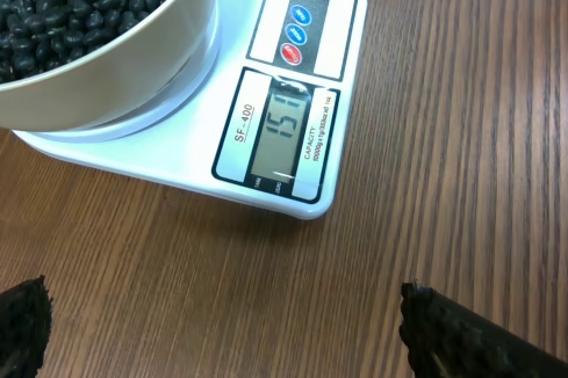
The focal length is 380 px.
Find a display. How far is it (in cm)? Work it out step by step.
Position in the image: (273, 164)
Edge pixels: (262, 132), (298, 139)
Apparent size = √((298 - 262)² + (139 - 132)²) = 37 px
Real size ≈ 2.0 cm
Distance from the camera = focal length × real size / apparent size = 380 × 2.0 / 37 = 20.5 cm
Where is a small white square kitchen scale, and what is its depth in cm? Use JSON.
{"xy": [235, 136], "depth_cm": 19.8}
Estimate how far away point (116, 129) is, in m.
0.194
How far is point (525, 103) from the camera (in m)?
0.213
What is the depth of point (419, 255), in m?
0.190
